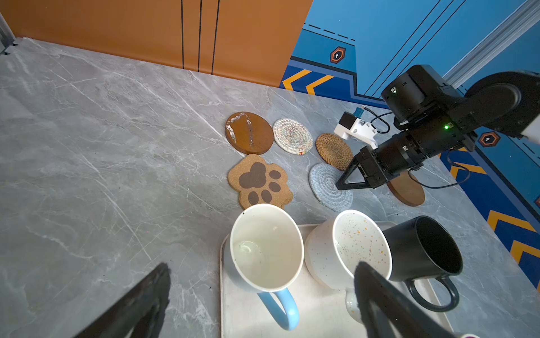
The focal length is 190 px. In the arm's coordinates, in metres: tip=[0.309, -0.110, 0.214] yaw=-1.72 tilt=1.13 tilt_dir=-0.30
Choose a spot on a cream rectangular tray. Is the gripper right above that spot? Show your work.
Cream rectangular tray: at (246, 318)
Going straight down, the gripper lands at: (212, 301)
Gap right in the image ≈ 0.046 m
Gap up in the image ≈ -0.017 m
Image right, in the arm's axes = (cos(yaw), sin(yaw)) = (cos(-1.72), sin(-1.72)) = (-0.149, -0.989)
Image up, in the arm's axes = (-sin(yaw), cos(yaw)) = (0.989, -0.149)
Move = gap right × image right + gap up × image up = 0.046 × (-0.149, -0.989) + (-0.017) × (0.989, -0.149) = (-0.024, -0.043) m
Target = tip + move = (0.309, -0.110) + (-0.024, -0.043) = (0.285, -0.153) m
Distance to move = √((-0.024)² + (-0.043)²) = 0.049 m
Lined up (within 0.02 m)? 0.049 ≥ 0.02, so no
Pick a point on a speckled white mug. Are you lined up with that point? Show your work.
Speckled white mug: at (347, 240)
Going straight down, the gripper lands at: (212, 301)
Gap right in the image ≈ 0.206 m
Gap up in the image ≈ 0.080 m
Image right, in the arm's axes = (cos(yaw), sin(yaw)) = (cos(-1.72), sin(-1.72)) = (-0.149, -0.989)
Image up, in the arm's axes = (-sin(yaw), cos(yaw)) = (0.989, -0.149)
Move = gap right × image right + gap up × image up = 0.206 × (-0.149, -0.989) + 0.080 × (0.989, -0.149) = (0.048, -0.216) m
Target = tip + move = (0.309, -0.110) + (0.048, -0.216) = (0.357, -0.326) m
Distance to move = √(0.048² + (-0.216)²) = 0.221 m
Lined up (within 0.02 m)? 0.221 ≥ 0.02, so no
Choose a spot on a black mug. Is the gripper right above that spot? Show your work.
Black mug: at (417, 257)
Going straight down, the gripper lands at: (212, 301)
Gap right in the image ≈ 0.281 m
Gap up in the image ≈ 0.048 m
Image right, in the arm's axes = (cos(yaw), sin(yaw)) = (cos(-1.72), sin(-1.72)) = (-0.149, -0.989)
Image up, in the arm's axes = (-sin(yaw), cos(yaw)) = (0.989, -0.149)
Move = gap right × image right + gap up × image up = 0.281 × (-0.149, -0.989) + 0.048 × (0.989, -0.149) = (0.006, -0.285) m
Target = tip + move = (0.309, -0.110) + (0.006, -0.285) = (0.315, -0.395) m
Distance to move = √(0.006² + (-0.285)²) = 0.285 m
Lined up (within 0.02 m)? 0.285 ≥ 0.02, so no
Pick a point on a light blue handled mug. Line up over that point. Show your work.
Light blue handled mug: at (263, 255)
Going straight down, the gripper lands at: (212, 301)
Gap right in the image ≈ 0.066 m
Gap up in the image ≈ 0.054 m
Image right, in the arm's axes = (cos(yaw), sin(yaw)) = (cos(-1.72), sin(-1.72)) = (-0.149, -0.989)
Image up, in the arm's axes = (-sin(yaw), cos(yaw)) = (0.989, -0.149)
Move = gap right × image right + gap up × image up = 0.066 × (-0.149, -0.989) + 0.054 × (0.989, -0.149) = (0.044, -0.073) m
Target = tip + move = (0.309, -0.110) + (0.044, -0.073) = (0.353, -0.183) m
Distance to move = √(0.044² + (-0.073)²) = 0.085 m
Already lined up (within 0.02 m)? 0.085 ≥ 0.02, so no
